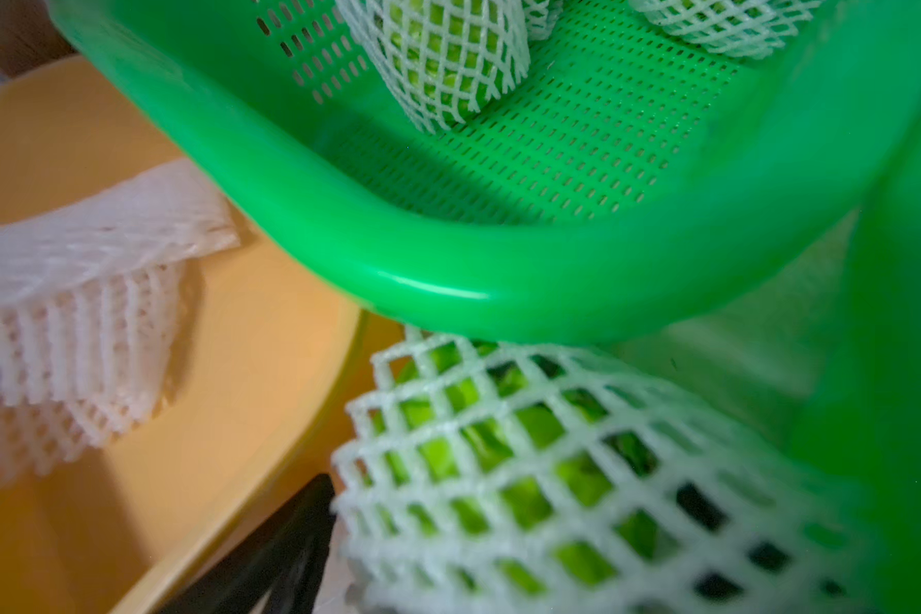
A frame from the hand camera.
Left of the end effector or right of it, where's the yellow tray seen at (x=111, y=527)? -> left
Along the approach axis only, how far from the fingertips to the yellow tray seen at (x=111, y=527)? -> 1.5 centimetres
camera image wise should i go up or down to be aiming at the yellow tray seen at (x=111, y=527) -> down
